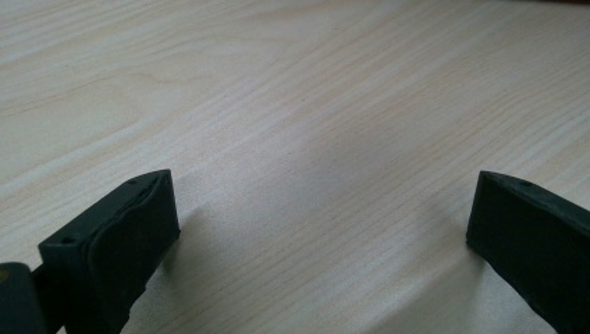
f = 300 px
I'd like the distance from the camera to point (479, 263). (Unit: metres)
Estimated at 0.092 m.
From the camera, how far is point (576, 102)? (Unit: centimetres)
About 11.9 cm from the camera.
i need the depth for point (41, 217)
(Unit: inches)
I'd estimate 4.0 in.
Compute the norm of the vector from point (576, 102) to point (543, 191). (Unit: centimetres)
The distance is about 7.8 cm.
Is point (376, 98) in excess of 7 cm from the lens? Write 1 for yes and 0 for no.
1
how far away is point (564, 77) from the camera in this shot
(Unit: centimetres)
12.4 cm or so.
